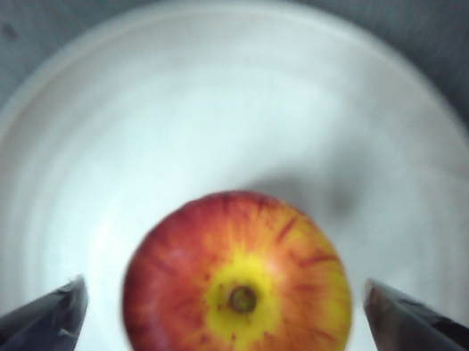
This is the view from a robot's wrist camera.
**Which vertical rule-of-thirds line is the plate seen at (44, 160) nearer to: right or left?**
Left

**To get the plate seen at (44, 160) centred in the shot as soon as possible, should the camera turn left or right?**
Left

